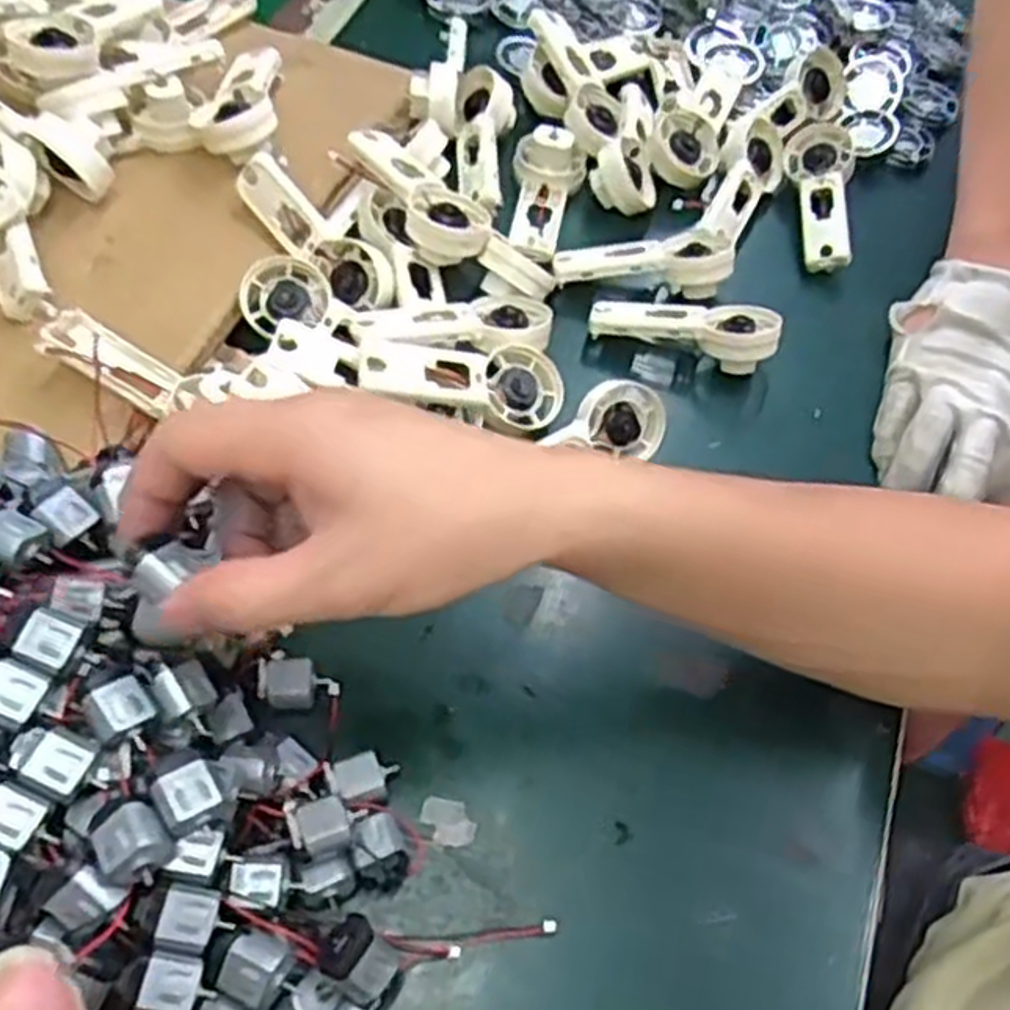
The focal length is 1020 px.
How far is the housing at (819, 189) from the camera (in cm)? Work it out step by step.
Edges: (819, 122), (819, 274)
True size ≈ 8.5 cm
Size in pixels = 274 − 122 = 152 px
Distance = focal length × true size / size in pixels = 1020 × 8.5 / 152 = 57.0 cm
